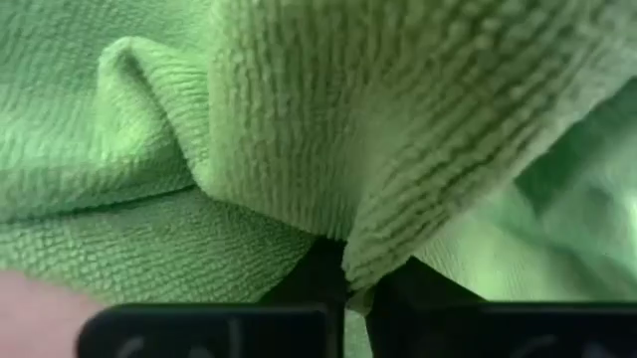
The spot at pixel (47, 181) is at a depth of 0.080 meters.
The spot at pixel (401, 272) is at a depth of 0.071 meters.
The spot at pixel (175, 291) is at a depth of 0.089 meters.
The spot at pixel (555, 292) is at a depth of 0.149 meters.
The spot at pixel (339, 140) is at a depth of 0.079 meters.
